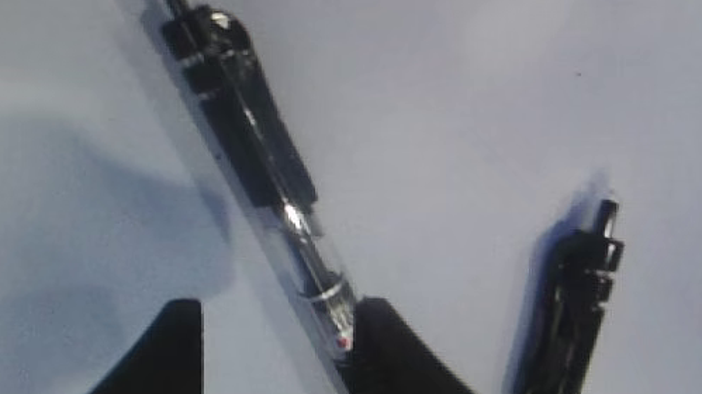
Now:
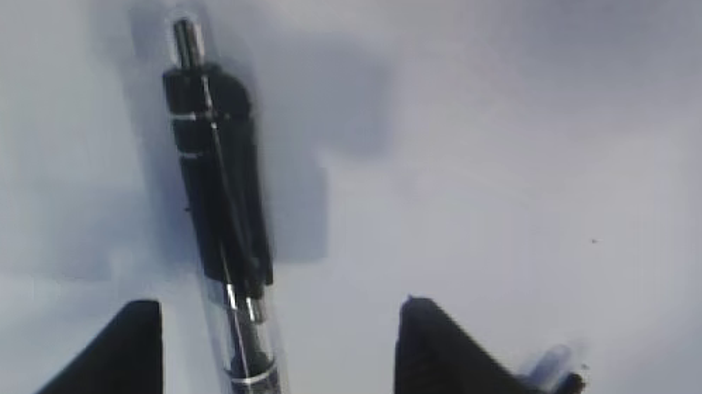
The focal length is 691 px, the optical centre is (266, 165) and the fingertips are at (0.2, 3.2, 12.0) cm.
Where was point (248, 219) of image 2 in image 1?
[275, 143]
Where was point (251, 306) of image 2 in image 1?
[306, 223]
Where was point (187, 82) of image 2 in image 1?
[185, 27]
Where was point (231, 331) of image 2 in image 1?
[294, 255]
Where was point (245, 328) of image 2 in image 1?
[307, 247]
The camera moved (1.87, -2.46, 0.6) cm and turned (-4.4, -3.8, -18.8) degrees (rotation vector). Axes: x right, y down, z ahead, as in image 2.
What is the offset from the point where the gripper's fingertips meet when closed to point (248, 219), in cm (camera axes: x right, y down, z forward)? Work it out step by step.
Same point in image 1: (275, 143)
Lens distortion: small
With the camera's turn undone = (275, 143) rotated by (4.4, 3.8, 18.8) degrees = (336, 102)
Shift in y = 102 − 219 = -117 px
Pixels from centre = 102 − 165 = -63 px
Depth = (focal length × move down − pixels from centre × move ahead) ÷ shift = (691 × (-2.46) − (-63) × 0.6) ÷ (-117) = (-1699.86 − (-37.8)) ÷ (-117) = -1662.06 ÷ (-117) = 14.2 cm
Right of the camera = (x − centre x) × depth ÷ focal length = (248 − 266) × 14.2 ÷ 691 = -0.4 cm
Down from the camera = (y − centre y) × depth ÷ focal length = (219 − 165) × 14.2 ÷ 691 = 1.1 cm
Offset = (right, down, depth) − fingertips = (-0.4, 1.1, 14.2) − (0.2, 3.2, 12.0) = (-0.6, -2.1, 2.2) cm
Between the fingers? no
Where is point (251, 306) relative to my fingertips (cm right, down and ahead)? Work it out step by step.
Same point in image 1: (306, 223)
Lens distortion: small
With the camera's turn undone = (306, 223) rotated by (4.4, 3.8, 18.8) degrees = (339, 188)
Shift in y = 188 − 306 = -118 px
Pixels from centre = 188 − 165 = 23 px
Depth = (focal length × move down − pixels from centre × move ahead) ÷ shift = (691 × (-2.46) − 23 × 0.6) ÷ (-118) = (-1699.86 − 13.8) ÷ (-118) = -1713.66 ÷ (-118) = 14.5 cm
Right of the camera = (x − centre x) × depth ÷ focal length = (251 − 266) × 14.5 ÷ 691 = -0.3 cm
Down from the camera = (y − centre y) × depth ÷ focal length = (306 − 165) × 14.5 ÷ 691 = 3.0 cm
Offset = (right, down, depth) − fingertips = (-0.3, 3.0, 14.5) − (0.2, 3.2, 12.0) = (-0.5, -0.2, 2.5) cm
Between the fingers? no
